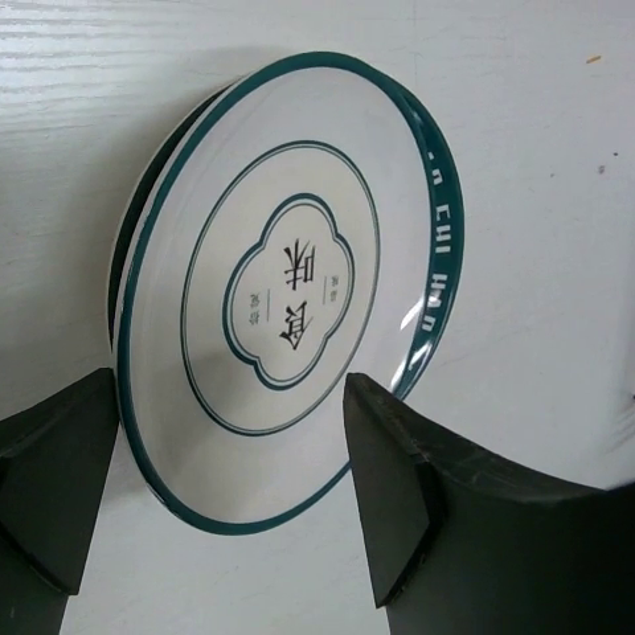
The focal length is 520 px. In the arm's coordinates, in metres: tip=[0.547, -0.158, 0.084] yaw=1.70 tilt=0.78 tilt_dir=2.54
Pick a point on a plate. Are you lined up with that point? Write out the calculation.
Plate: pixel (293, 263)
Going straight down, the gripper lands at: (175, 341)
Gap right in the image ≈ 0.055 m
Gap up in the image ≈ 0.019 m
Image right, in the arm's axes = (cos(yaw), sin(yaw)) = (cos(1.70), sin(1.70)) = (-0.129, 0.992)
Image up, in the arm's axes = (-sin(yaw), cos(yaw)) = (-0.992, -0.129)
Move = gap right * image right + gap up * image up = 0.055 * (-0.129, 0.992) + 0.019 * (-0.992, -0.129) = (-0.026, 0.052) m
Goal = tip + move = (0.547, -0.158) + (-0.026, 0.052) = (0.521, -0.106) m
Distance to move = sqrt((-0.026)^2 + 0.052^2) = 0.058 m
Lined up (within 0.02 m)? 0.058 >= 0.02, so no
